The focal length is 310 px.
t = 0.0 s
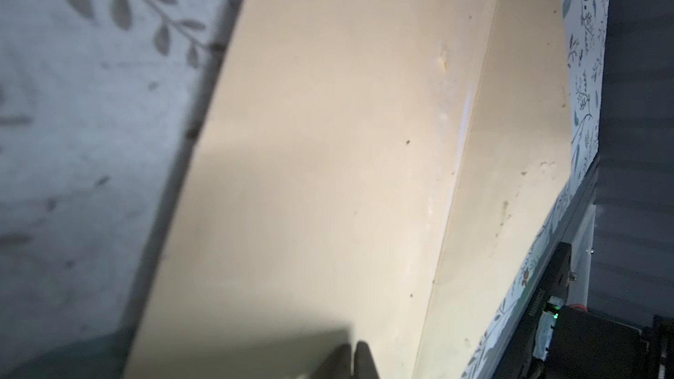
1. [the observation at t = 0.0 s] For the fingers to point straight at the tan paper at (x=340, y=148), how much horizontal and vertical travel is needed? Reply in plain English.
Translate 0.2 cm left and 6.0 cm up.
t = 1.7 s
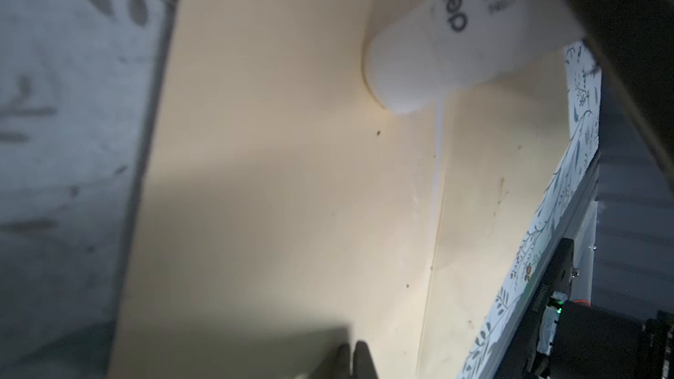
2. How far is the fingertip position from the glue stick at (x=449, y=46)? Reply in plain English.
approx 8.7 cm
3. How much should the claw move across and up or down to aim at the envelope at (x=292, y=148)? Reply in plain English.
1.3 cm left and 6.2 cm up to line up with the envelope at (x=292, y=148).
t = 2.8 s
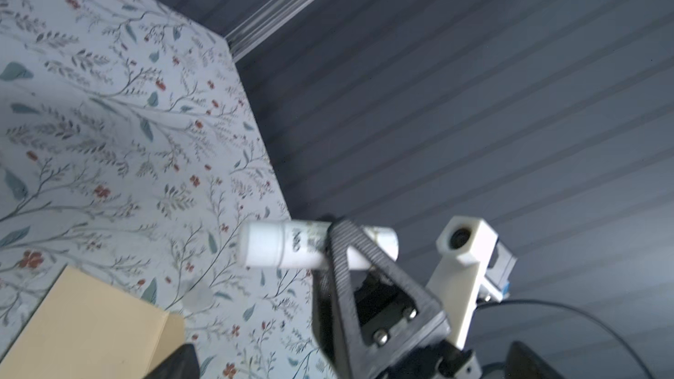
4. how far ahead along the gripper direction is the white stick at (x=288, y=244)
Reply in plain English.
Approx. 7.1 cm.
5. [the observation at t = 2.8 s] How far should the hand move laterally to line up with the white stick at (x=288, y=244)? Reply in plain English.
Probably 3.1 cm left.
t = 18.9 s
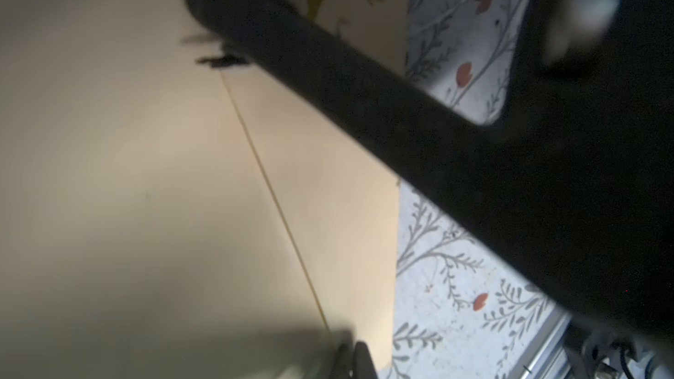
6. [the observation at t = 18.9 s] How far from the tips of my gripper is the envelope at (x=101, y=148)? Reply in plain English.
approx 8.2 cm
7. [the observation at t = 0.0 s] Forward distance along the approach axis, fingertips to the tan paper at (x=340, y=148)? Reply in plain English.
Looks like 1.2 cm.
